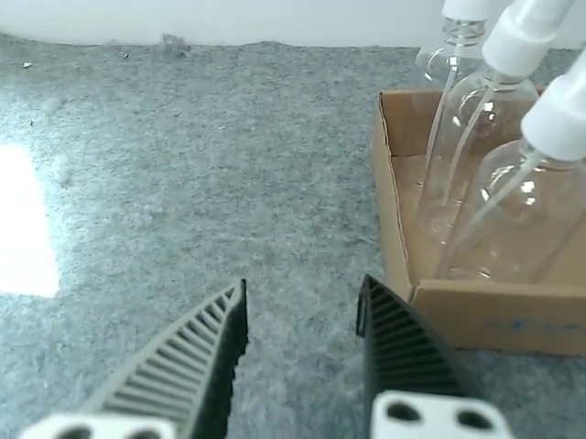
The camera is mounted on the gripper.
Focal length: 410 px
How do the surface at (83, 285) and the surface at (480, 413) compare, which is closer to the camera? surface at (480, 413)
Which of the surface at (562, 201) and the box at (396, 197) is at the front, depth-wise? surface at (562, 201)
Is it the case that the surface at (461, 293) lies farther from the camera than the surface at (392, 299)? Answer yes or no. yes
